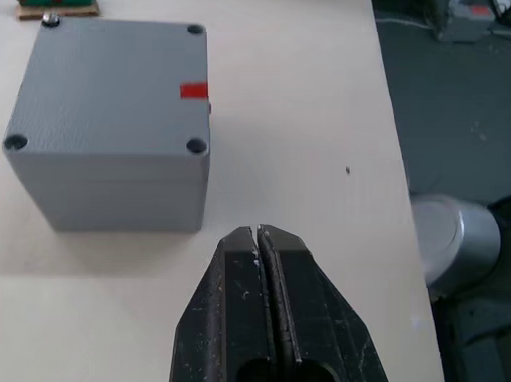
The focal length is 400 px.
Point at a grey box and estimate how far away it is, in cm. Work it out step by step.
Location: (107, 142)
Edge pixels: (9, 123), (209, 125)
Apparent size = √((209 − 9)² + (125 − 123)²) = 200 px
True size ≈ 7.1 cm
Depth = focal length × true size ÷ apparent size = 400 × 7.1 ÷ 200 = 14.2 cm
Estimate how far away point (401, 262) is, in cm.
18.9
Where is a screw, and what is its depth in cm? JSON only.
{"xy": [49, 20], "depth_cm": 16.6}
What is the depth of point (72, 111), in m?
0.14
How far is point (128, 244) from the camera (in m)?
0.18
